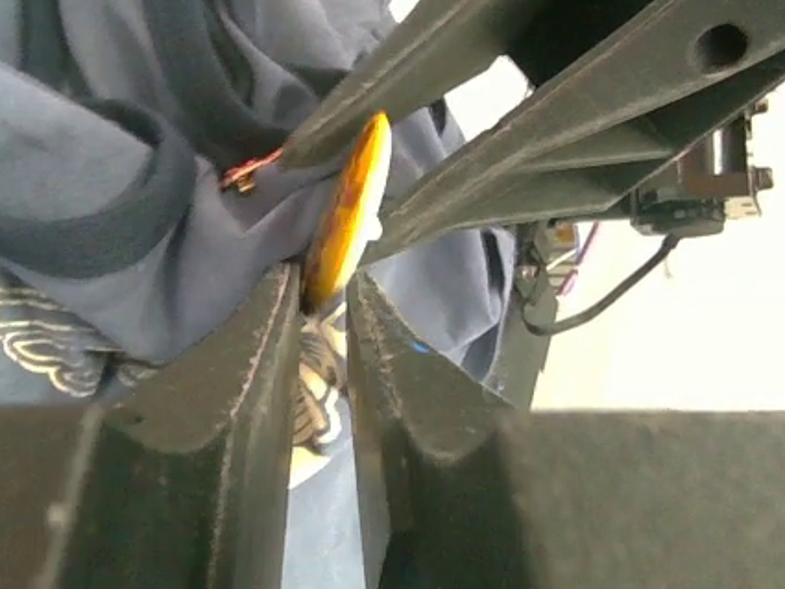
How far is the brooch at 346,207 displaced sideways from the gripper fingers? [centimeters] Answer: 0.5 to the right
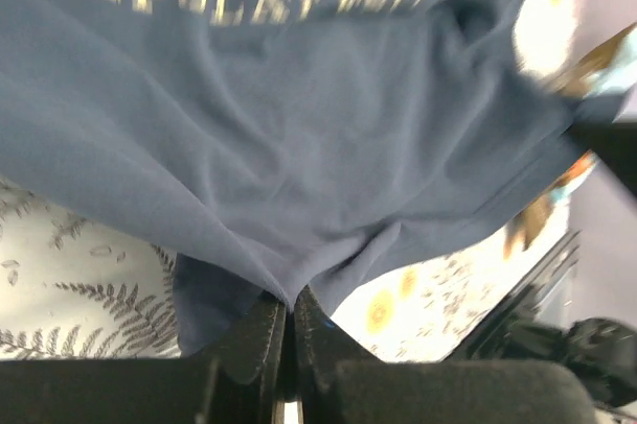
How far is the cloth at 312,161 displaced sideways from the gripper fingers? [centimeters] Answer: 1.1 to the right
